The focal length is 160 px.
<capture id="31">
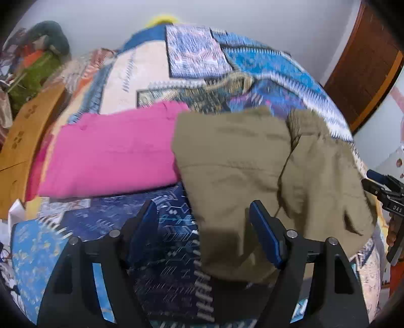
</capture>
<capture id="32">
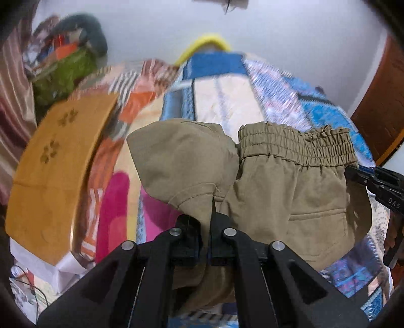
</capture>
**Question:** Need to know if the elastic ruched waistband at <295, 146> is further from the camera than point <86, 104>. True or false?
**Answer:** false

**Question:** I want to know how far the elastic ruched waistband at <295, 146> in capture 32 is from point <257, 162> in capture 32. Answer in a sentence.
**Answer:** A straight line from the elastic ruched waistband at <295, 146> in capture 32 to point <257, 162> in capture 32 would be 7.4 centimetres long.

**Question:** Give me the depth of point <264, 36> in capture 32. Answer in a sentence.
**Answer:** As far as I can tell, point <264, 36> in capture 32 is 86.0 centimetres from the camera.

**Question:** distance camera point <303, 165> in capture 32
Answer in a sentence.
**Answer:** Point <303, 165> in capture 32 has a depth from the camera of 16.8 centimetres.

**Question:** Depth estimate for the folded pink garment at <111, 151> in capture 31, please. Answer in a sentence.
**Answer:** The folded pink garment at <111, 151> in capture 31 sits 18.1 centimetres from the camera.

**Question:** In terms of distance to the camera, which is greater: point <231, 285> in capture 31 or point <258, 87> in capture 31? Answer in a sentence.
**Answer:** Comparing point <231, 285> in capture 31 with point <258, 87> in capture 31, the object at greater depth is point <258, 87> in capture 31.

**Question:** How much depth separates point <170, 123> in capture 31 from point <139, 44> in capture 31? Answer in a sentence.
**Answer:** From the viewpoint, point <139, 44> in capture 31 is farther than point <170, 123> in capture 31 by approximately 13.4 centimetres.

